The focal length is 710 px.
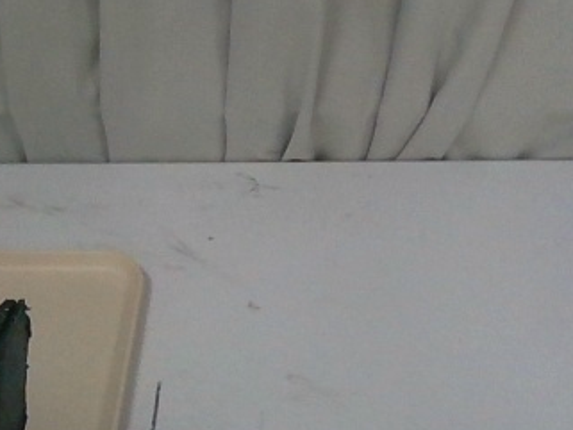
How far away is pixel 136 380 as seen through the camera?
1.373 feet

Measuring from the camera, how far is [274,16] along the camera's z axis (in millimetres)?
503

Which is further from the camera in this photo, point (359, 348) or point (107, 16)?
point (107, 16)

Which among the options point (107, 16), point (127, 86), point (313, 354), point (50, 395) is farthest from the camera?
point (127, 86)

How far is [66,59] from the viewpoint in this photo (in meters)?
0.515

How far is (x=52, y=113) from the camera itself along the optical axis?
0.549 metres

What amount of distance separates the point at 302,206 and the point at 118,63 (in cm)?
18.0

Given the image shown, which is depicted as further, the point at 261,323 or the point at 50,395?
the point at 261,323

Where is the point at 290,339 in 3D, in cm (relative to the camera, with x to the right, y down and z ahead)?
(0.1, 7.7, 45.3)

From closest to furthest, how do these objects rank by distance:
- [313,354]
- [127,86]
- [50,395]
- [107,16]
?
[50,395]
[313,354]
[107,16]
[127,86]

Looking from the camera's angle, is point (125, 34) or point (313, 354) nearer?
point (313, 354)

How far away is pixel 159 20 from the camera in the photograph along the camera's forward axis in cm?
50.5

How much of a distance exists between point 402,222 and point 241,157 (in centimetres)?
14.5

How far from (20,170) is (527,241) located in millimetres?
409

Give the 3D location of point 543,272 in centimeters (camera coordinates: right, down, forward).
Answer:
(18.0, 3.9, 52.2)

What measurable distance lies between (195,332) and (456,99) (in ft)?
0.912

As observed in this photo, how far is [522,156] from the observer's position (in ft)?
2.071

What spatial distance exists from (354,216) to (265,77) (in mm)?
128

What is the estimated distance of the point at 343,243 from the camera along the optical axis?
533 millimetres

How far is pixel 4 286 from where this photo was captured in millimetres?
475

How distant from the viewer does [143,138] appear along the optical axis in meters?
0.578

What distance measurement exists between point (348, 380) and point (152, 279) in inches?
5.95

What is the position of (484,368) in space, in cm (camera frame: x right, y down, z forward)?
(11.8, 9.1, 44.6)
